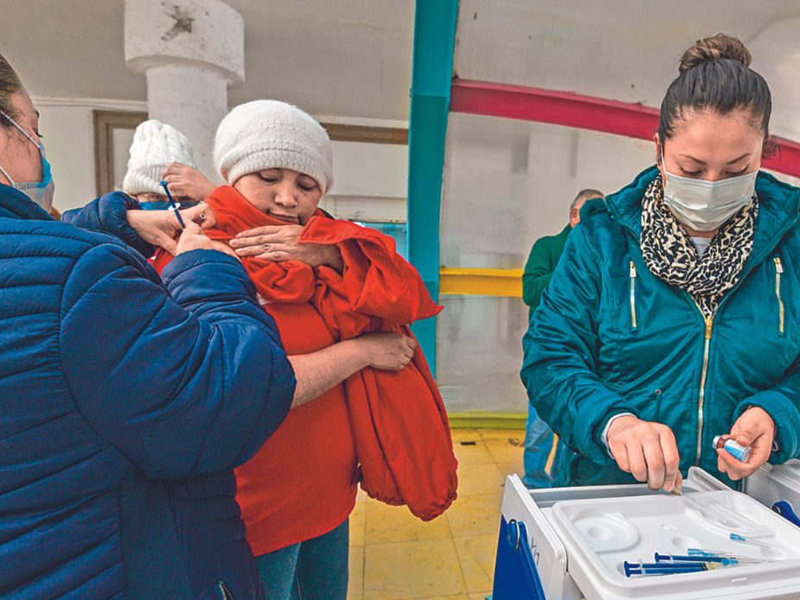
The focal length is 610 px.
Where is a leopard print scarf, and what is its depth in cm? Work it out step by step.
Location: (685, 255)
Endpoints: (642, 222), (740, 274)
Size in the image = sqrt((740 - 642)^2 + (274 - 222)^2) = 111 px
True size: about 16.2 cm
Distance from the camera = focal length * true size / size in the image = 610 * 16.2 / 111 = 89.0 cm
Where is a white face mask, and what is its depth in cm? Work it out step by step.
Location: (706, 200)
Endpoints: (666, 204), (753, 194)
Size in the image = sqrt((753 - 666)^2 + (204 - 194)^2) = 88 px
True size: about 12.8 cm
Distance from the camera = focal length * true size / size in the image = 610 * 12.8 / 88 = 88.7 cm
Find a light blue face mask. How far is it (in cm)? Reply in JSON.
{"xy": [29, 188], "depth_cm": 65.4}
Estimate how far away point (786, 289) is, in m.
0.882
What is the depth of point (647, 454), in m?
0.741
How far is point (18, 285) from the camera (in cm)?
52.7
